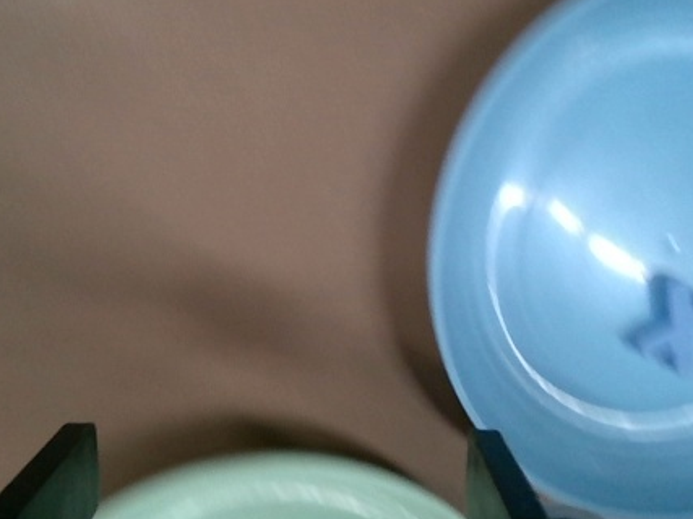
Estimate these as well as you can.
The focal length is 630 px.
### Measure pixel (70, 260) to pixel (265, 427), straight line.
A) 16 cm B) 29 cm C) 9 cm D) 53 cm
C

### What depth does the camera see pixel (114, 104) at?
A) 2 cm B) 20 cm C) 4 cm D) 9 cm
B

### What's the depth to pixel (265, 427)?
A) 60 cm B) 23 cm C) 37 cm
B

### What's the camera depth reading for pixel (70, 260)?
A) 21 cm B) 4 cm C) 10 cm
A

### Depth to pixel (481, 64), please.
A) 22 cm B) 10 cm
A

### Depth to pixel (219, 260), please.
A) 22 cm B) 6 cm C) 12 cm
A

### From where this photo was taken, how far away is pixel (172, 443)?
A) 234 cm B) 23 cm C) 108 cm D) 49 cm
B

